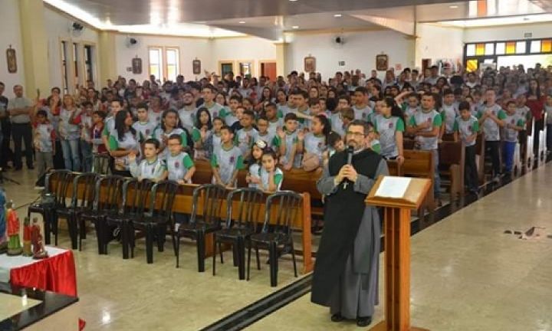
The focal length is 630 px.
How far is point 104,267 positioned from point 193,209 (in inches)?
44.4

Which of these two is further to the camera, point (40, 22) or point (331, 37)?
point (331, 37)

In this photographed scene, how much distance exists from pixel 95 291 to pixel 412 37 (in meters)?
18.9

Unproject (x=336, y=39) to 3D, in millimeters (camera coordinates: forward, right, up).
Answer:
(24328, 2337, 4898)

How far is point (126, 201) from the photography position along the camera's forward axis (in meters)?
7.35

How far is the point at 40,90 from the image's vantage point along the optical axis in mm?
14688

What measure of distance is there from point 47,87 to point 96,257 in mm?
9107

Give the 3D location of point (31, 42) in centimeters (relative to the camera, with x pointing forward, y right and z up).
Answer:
(1458, -570, 286)

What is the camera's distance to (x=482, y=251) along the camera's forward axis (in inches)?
267

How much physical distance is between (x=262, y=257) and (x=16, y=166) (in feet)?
27.4

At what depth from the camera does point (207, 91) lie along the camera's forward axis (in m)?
10.2

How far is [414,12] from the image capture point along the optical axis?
17.9 metres

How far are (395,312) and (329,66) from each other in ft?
68.6

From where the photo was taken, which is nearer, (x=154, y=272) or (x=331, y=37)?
(x=154, y=272)

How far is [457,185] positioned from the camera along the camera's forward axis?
9.41 metres

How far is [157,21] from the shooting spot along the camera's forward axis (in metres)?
18.2

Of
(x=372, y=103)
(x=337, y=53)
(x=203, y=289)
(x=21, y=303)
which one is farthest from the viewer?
(x=337, y=53)

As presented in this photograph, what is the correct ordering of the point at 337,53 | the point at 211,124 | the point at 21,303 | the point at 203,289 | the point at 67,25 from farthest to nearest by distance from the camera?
the point at 337,53
the point at 67,25
the point at 211,124
the point at 203,289
the point at 21,303

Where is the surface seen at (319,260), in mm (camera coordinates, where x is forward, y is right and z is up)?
(4781, 331, -723)

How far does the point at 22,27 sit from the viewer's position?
1459 cm

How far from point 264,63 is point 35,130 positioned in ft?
55.5

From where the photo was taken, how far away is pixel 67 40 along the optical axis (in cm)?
1848

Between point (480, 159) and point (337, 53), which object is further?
point (337, 53)
